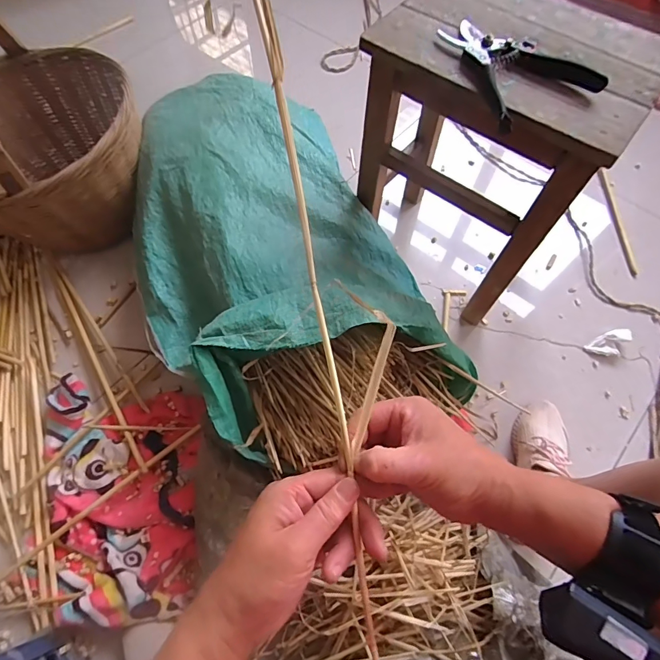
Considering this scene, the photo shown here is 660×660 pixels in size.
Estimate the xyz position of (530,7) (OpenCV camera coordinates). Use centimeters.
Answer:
(27.8, -44.7, 56.5)

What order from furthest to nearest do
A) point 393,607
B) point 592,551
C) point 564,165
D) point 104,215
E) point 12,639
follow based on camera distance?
point 104,215
point 12,639
point 393,607
point 564,165
point 592,551

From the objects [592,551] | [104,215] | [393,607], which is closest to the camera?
[592,551]

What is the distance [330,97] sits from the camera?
4.135 feet

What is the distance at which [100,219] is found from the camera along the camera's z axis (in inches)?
32.60

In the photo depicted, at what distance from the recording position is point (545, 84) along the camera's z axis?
1.617 ft

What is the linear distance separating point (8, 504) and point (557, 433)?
3.181ft

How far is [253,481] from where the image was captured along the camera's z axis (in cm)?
61.2

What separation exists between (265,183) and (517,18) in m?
0.43

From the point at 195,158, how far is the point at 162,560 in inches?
26.72

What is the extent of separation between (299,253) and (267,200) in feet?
0.40

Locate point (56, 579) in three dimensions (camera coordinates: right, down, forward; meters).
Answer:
(-0.442, 0.403, 0.660)

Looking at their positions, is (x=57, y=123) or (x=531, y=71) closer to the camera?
(x=531, y=71)

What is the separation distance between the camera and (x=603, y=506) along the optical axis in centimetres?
25.6

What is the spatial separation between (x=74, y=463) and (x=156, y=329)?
0.917ft

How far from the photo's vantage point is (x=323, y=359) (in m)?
0.57

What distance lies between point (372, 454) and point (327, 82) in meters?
1.29

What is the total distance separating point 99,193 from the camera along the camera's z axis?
2.574ft

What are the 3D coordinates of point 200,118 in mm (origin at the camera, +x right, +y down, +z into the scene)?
(-247, -405, 779)

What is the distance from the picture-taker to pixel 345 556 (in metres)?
0.27

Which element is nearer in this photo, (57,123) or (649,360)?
(649,360)

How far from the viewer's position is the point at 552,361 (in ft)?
2.73

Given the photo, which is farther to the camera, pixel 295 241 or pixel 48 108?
pixel 48 108
